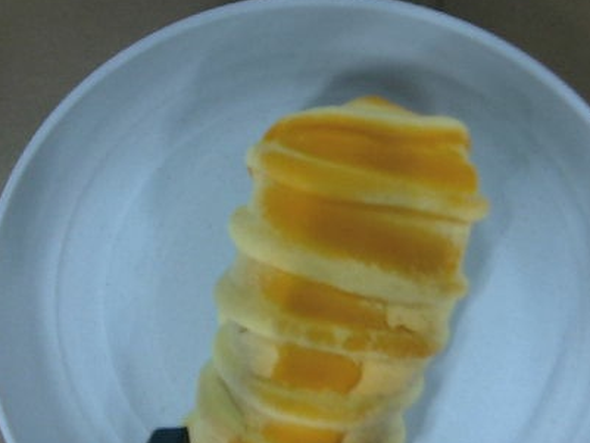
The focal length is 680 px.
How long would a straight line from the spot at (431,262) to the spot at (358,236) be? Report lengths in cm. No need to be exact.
2 cm

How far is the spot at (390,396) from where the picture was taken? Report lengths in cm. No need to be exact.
19 cm

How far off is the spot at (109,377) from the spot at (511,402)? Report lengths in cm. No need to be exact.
14 cm

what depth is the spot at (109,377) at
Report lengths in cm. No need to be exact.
24 cm

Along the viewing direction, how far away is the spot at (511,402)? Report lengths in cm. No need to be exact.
23 cm

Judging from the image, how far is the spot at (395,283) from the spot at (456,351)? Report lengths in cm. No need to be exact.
6 cm

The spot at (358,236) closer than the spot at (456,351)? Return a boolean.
true

